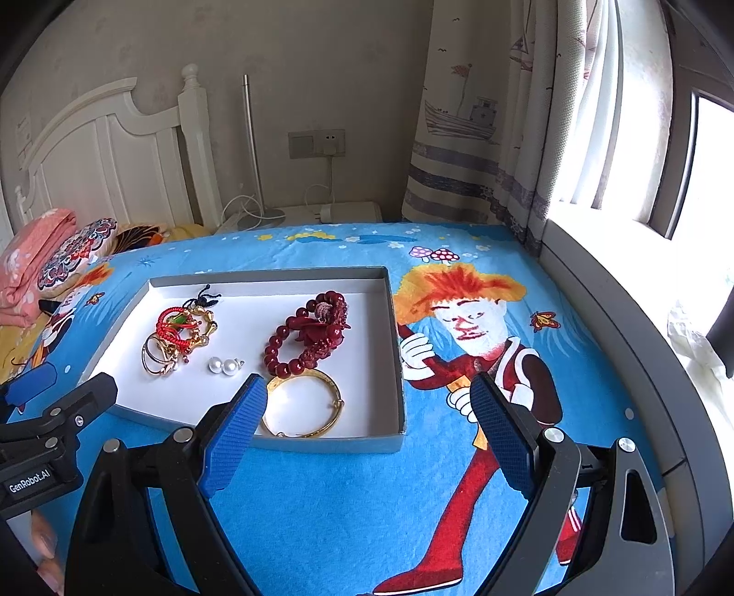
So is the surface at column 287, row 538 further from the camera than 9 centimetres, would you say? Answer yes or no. yes
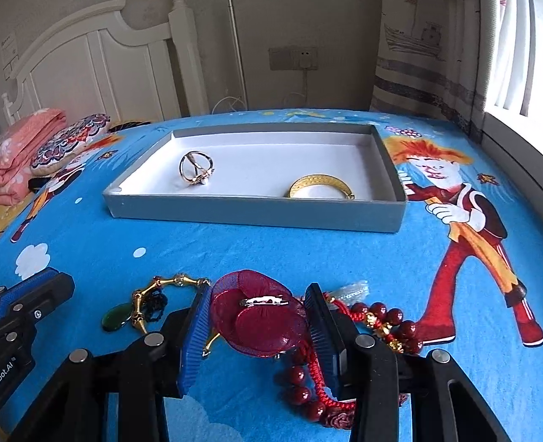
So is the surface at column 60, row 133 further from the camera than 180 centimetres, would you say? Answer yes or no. no
